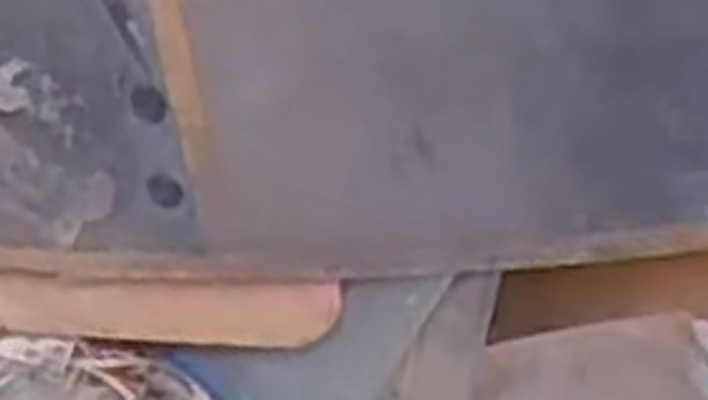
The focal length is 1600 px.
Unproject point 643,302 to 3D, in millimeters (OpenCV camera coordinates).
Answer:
(197, 70, 1083)

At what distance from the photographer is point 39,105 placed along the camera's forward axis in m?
1.071

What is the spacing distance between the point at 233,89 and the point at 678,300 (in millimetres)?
351

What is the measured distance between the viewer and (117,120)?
41.53 inches

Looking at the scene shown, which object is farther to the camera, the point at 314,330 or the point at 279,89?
the point at 314,330

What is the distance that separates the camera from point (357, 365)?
1101mm

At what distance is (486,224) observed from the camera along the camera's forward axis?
3.462 ft

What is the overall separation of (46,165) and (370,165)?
237mm

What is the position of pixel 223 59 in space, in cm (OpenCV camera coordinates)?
(-8.1, -8.7, 99.5)

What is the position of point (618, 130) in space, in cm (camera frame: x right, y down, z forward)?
(16.7, -4.4, 100.7)

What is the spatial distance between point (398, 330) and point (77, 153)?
0.813ft

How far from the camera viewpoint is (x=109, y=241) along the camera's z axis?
1115 mm

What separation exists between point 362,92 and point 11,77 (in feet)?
0.810

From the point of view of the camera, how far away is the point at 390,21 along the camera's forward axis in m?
0.965

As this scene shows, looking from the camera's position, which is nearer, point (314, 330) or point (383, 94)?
point (383, 94)

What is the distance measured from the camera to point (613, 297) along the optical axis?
107.5 centimetres

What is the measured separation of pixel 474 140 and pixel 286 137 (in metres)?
0.119

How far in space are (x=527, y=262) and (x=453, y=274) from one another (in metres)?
0.049

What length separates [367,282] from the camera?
1.067 meters

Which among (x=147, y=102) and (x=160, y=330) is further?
(x=160, y=330)

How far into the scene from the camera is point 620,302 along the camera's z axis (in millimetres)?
1073
